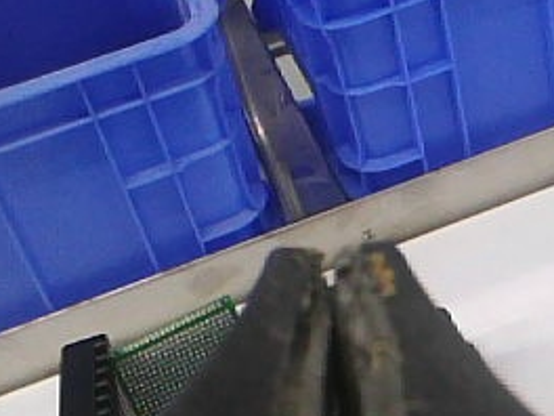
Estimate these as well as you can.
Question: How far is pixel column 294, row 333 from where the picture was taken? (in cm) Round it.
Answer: 10 cm

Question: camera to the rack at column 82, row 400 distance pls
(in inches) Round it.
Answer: 18 in

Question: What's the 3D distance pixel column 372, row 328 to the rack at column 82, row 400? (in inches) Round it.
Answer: 14 in

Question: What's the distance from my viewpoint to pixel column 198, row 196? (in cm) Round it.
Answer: 60 cm

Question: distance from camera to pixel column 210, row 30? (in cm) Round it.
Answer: 54 cm

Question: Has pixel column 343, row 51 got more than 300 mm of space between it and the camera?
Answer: Yep

